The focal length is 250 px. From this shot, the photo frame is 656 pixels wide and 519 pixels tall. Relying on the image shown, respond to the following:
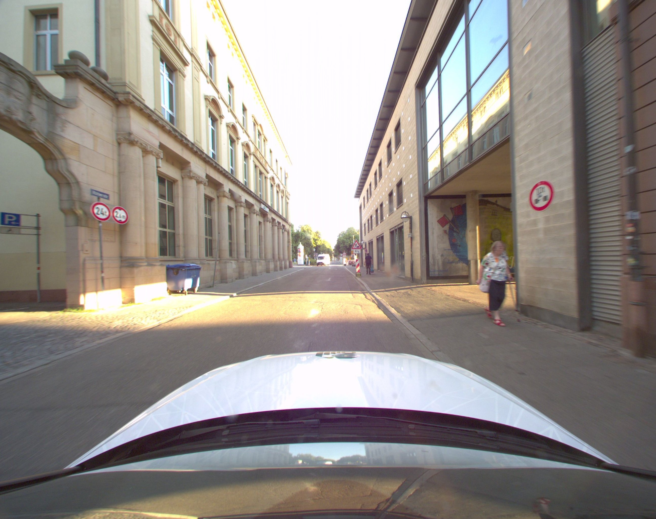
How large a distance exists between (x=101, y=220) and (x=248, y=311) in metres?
5.46

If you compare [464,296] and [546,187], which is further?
[464,296]

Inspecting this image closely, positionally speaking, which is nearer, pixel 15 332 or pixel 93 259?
pixel 15 332

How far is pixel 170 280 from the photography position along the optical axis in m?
10.6

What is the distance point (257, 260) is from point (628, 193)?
21835mm

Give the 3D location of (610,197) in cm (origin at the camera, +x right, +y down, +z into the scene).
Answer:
(423, -91, 373)

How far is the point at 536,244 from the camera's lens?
16.5ft

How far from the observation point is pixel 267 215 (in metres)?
26.6

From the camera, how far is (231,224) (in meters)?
18.8

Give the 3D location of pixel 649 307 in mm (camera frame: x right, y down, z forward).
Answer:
(4084, 625, 3169)

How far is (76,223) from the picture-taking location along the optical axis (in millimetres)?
7358

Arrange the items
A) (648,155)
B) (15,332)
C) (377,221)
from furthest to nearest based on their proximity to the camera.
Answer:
(377,221) → (15,332) → (648,155)

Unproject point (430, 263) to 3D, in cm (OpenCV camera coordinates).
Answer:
(463, 27, 1162)

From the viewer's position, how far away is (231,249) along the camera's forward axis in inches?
740

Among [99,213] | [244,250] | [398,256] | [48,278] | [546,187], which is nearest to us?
[546,187]

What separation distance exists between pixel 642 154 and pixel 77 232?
12.5 meters

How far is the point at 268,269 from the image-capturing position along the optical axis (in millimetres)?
26505

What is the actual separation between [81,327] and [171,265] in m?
5.62

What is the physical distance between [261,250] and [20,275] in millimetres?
17695

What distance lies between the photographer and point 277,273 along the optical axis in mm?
27113

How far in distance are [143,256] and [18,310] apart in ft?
11.8

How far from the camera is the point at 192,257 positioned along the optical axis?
1249cm

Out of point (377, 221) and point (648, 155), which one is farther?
point (377, 221)
